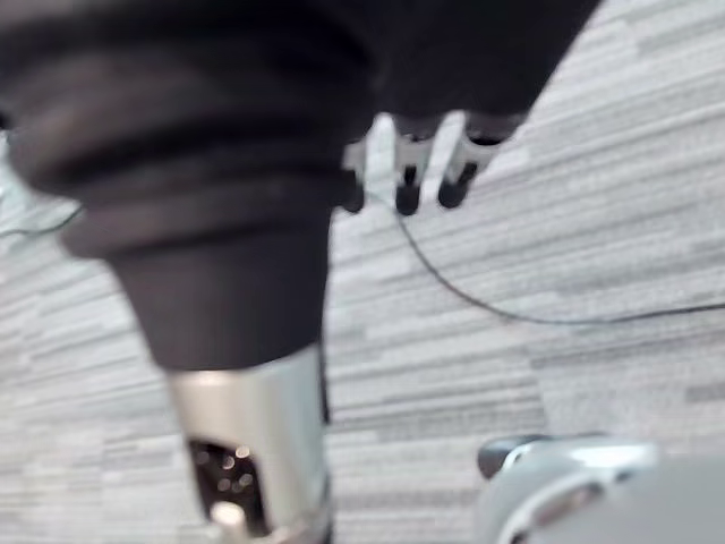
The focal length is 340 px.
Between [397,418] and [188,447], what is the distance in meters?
0.591

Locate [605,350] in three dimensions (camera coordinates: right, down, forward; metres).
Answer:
(0.381, 0.099, 0.513)

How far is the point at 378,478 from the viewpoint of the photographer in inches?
23.33

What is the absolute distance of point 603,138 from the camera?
0.580m

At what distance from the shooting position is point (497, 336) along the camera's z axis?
57.3 cm

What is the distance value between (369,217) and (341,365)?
310mm

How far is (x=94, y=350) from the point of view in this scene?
37.66 inches

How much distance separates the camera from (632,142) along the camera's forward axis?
1.846 ft

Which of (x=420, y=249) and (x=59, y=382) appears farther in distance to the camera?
(x=59, y=382)

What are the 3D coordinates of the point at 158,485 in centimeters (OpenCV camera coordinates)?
(-44.0, 45.3, 76.9)

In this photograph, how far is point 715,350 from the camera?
18.31 inches

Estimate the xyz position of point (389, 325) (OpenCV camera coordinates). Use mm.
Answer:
(69, 77, 647)

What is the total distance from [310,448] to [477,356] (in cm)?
56.2

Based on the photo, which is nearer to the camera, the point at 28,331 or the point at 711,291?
the point at 711,291

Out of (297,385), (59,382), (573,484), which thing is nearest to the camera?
(297,385)

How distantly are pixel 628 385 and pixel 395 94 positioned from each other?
602 millimetres

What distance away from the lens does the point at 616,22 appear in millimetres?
620

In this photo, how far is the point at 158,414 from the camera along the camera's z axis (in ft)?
2.678

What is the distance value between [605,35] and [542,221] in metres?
0.381

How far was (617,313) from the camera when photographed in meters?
0.518

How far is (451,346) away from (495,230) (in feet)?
0.727

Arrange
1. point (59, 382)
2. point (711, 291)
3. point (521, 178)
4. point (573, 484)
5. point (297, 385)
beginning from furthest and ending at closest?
point (59, 382)
point (521, 178)
point (711, 291)
point (573, 484)
point (297, 385)

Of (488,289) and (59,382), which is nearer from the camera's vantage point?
(488,289)
